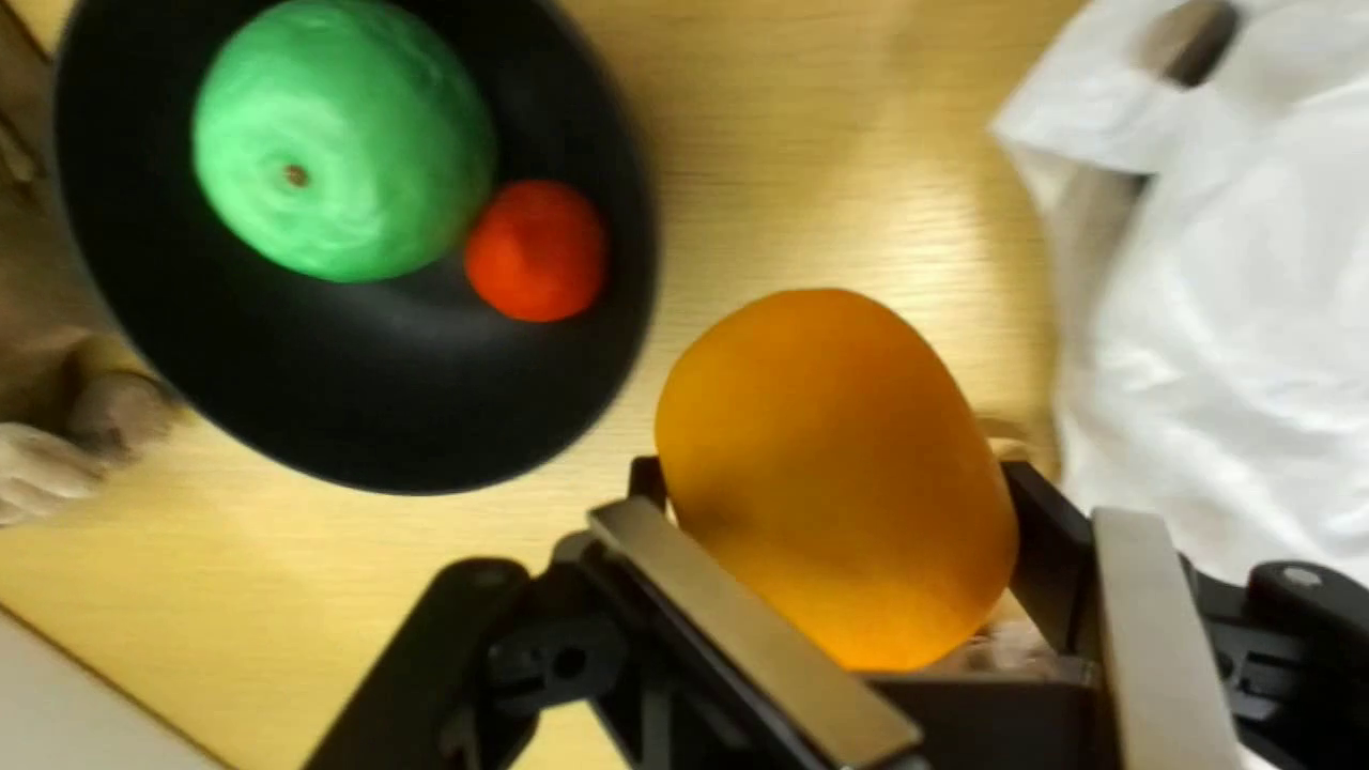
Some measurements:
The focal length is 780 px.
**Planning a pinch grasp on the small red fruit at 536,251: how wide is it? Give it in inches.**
Approximately 1.7 inches.

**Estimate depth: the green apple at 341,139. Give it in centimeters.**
The green apple at 341,139 sits about 19.7 centimeters away.

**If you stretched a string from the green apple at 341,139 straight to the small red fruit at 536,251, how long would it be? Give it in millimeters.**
58 millimeters

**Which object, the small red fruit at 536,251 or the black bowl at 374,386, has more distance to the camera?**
The black bowl is deeper.

